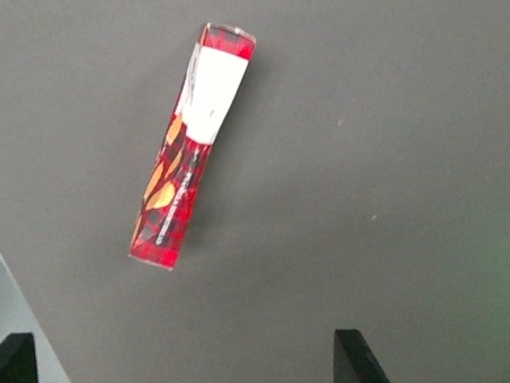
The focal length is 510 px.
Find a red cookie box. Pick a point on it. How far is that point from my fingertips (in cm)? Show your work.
Where the fingertips would meet: pixel (181, 336), depth ≈ 16.3 cm
Red cookie box: pixel (192, 144), depth ≈ 41.3 cm
Forward = object depth - fingertip depth = 41.3 - 16.3 = 25.0 cm
Right of the fingertips ≈ -1.0 cm
Down from the fingertips ≈ -7.5 cm
Straight-line distance = √(forward² + right² + down²) = √(25.0² + (-1.0)² + (-7.5)²) = 26.1 cm
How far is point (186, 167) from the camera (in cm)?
41.5
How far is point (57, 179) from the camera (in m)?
0.527
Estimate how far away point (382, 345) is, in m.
0.603
